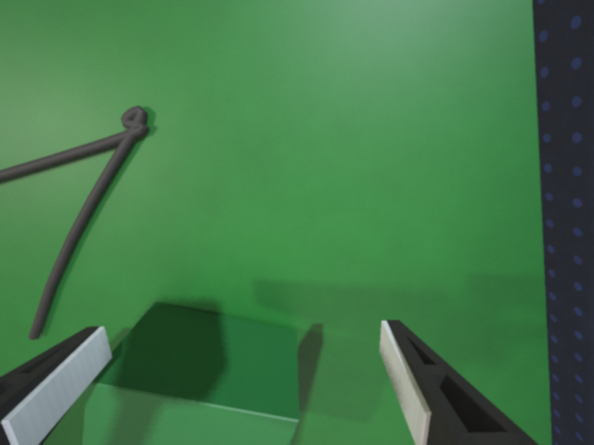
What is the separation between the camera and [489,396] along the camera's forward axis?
18.0cm

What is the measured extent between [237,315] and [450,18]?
0.583 feet

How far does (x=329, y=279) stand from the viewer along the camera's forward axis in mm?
156

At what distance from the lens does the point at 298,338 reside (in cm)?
16.6

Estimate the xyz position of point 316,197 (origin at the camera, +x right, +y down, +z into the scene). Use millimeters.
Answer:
(10, -13, 143)

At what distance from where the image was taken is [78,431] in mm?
182

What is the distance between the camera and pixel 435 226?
14.8 centimetres

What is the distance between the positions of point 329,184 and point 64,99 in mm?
128

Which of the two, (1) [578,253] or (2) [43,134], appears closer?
(2) [43,134]

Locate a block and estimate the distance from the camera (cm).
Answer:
[196,383], 11.5 cm

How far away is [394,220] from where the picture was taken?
147 mm

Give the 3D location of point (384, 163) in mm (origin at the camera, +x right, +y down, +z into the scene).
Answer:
(43, -29, 139)

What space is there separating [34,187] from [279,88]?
0.425 feet

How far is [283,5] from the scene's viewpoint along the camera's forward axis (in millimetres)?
120

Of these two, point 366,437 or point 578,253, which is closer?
point 366,437

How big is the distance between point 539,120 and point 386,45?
365 mm

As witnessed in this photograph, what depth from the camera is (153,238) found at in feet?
0.484

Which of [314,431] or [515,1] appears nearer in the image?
[515,1]
